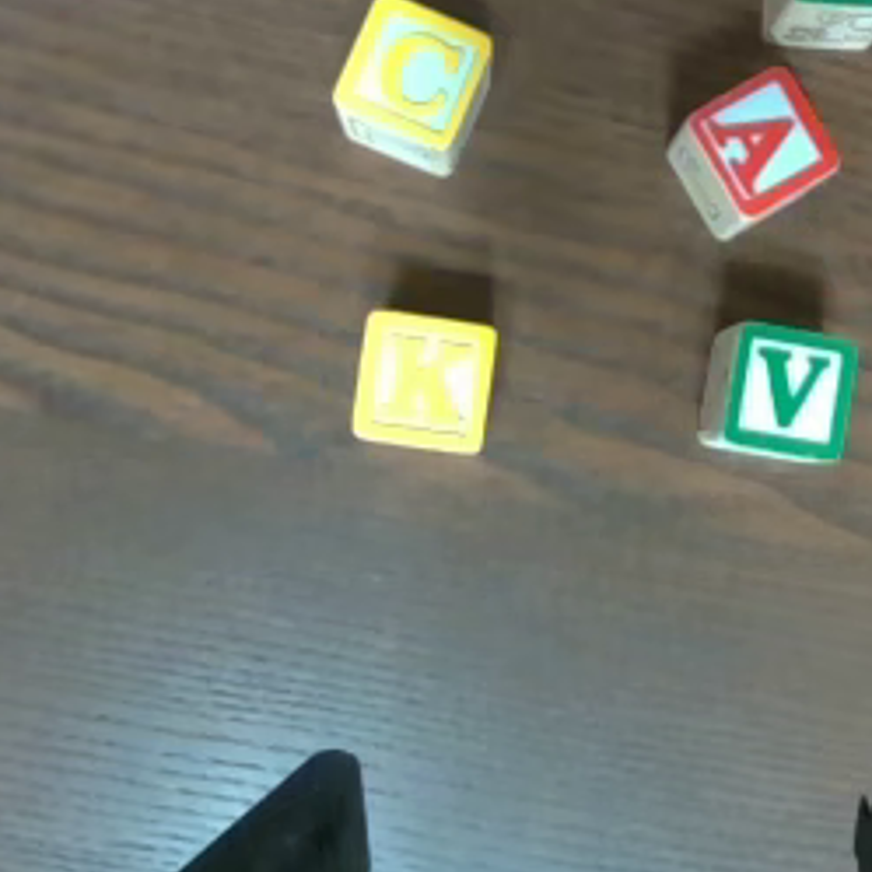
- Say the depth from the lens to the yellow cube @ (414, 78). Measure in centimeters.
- Looks like 26.6 centimeters.
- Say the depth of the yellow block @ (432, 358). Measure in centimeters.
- Looks like 26.4 centimeters.
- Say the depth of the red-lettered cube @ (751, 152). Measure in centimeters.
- Looks like 27.5 centimeters.
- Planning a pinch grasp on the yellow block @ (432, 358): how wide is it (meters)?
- Close to 0.029 meters.
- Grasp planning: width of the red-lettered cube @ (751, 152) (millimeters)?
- The red-lettered cube @ (751, 152): about 35 millimeters.
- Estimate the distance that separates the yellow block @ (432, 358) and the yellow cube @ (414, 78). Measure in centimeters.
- Roughly 6.6 centimeters.
